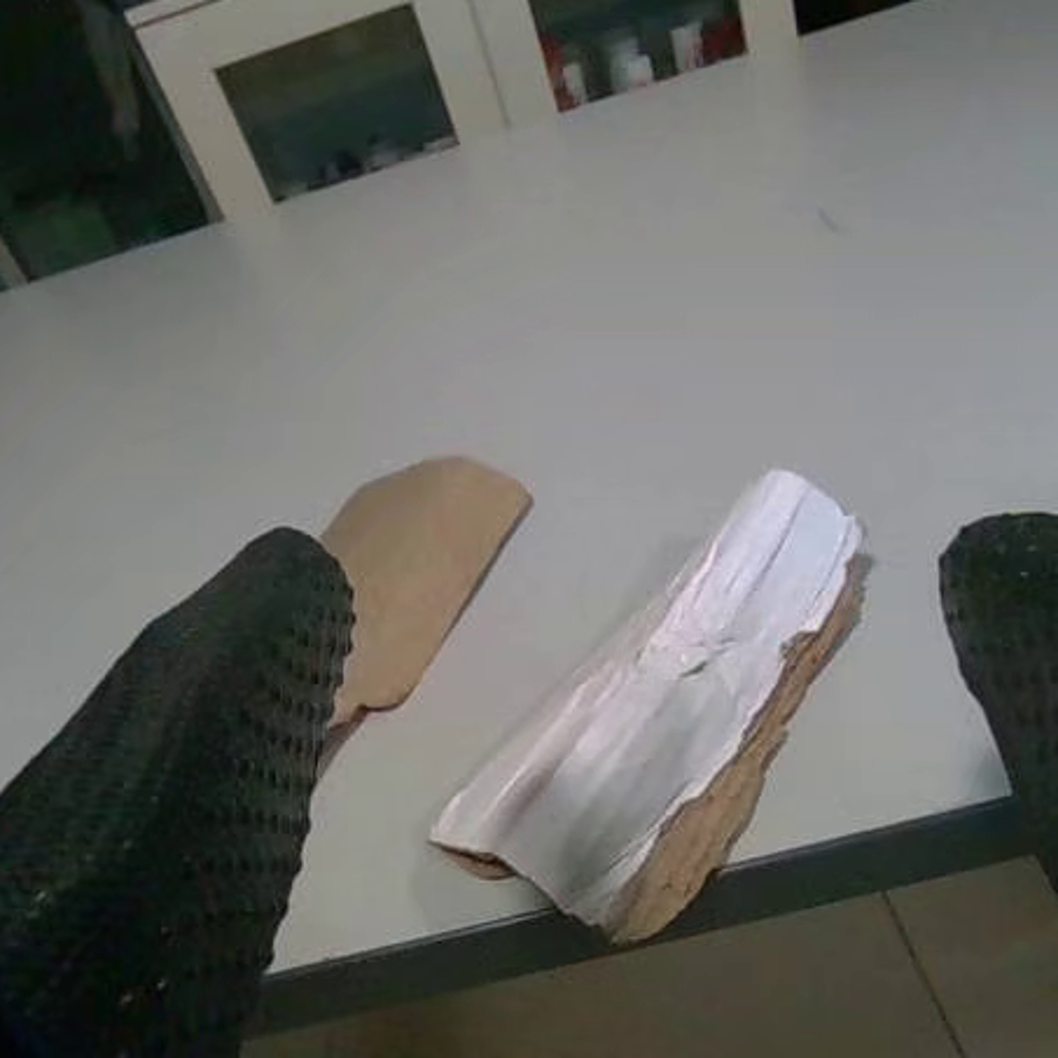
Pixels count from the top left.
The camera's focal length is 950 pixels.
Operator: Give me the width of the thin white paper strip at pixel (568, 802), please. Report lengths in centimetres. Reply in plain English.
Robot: Around 3.1 cm across.
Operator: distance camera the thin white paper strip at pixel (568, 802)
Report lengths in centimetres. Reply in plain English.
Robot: 15.5 cm from the camera.
